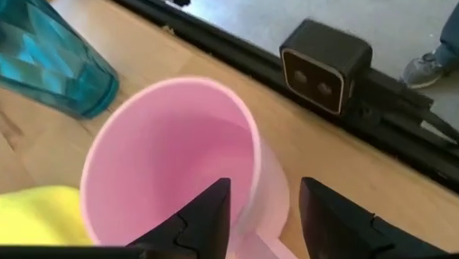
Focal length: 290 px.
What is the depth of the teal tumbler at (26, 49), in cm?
22.4
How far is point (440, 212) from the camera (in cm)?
16.6
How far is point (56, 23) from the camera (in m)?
0.23
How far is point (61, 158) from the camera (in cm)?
28.0
